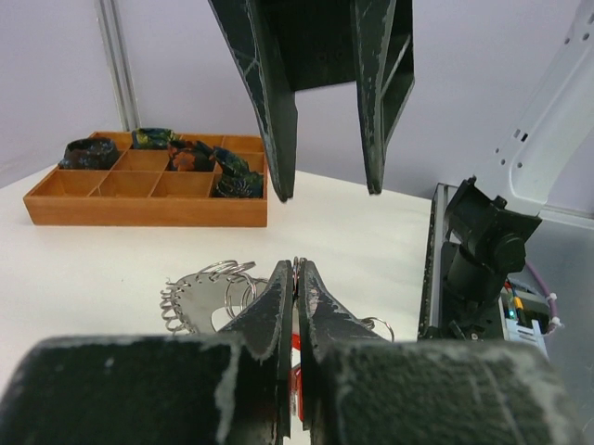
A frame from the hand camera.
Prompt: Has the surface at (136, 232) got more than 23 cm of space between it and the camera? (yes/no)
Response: Yes.

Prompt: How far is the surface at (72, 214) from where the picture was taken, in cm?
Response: It's roughly 52.8 cm from the lens.

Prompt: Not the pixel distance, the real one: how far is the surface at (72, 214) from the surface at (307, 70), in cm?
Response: It's about 48.3 cm.

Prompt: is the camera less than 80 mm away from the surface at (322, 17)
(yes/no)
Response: No.

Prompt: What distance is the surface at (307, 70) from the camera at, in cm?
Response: It's roughly 19.3 cm from the lens.

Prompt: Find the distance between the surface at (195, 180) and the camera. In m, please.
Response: 0.599 m, roughly.

